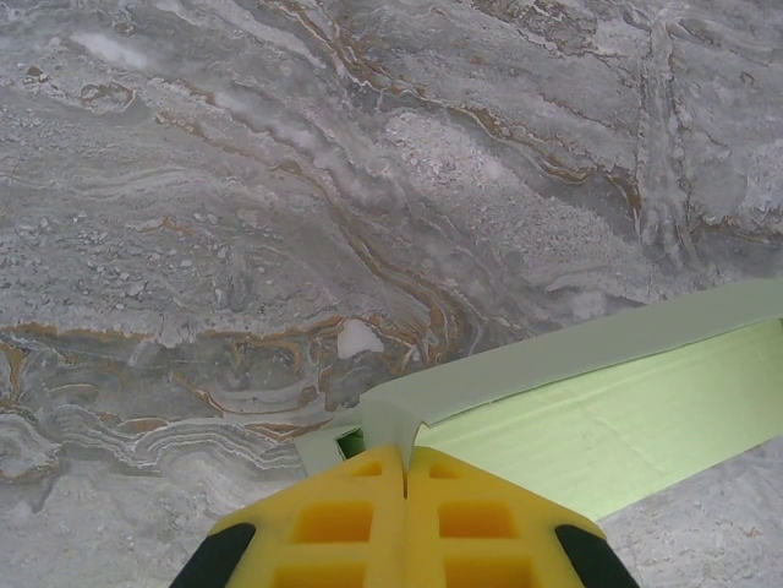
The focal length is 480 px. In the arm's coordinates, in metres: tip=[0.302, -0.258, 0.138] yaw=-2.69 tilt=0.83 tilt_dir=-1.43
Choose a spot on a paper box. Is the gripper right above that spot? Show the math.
Paper box: at (587, 429)
Where the gripper would land: (314, 466)
Error right in the picture: about 0.057 m
Error up in the picture: about 0.010 m
Picture right, in the arm's axes = (cos(yaw), sin(yaw)) = (cos(-2.69), sin(-2.69)) = (-0.900, -0.436)
Picture up, in the arm's axes = (-sin(yaw), cos(yaw)) = (0.436, -0.900)
Move = error right * picture right + error up * picture up = 0.057 * (-0.900, -0.436) + 0.010 * (0.436, -0.900) = (-0.047, -0.034) m
Goal = tip + move = (0.302, -0.258) + (-0.047, -0.034) = (0.255, -0.292) m
Length of the move = sqrt((-0.047)^2 + (-0.034)^2) = 0.058 m
Lined up (within 0.02 m)? 0.058 >= 0.02, so no
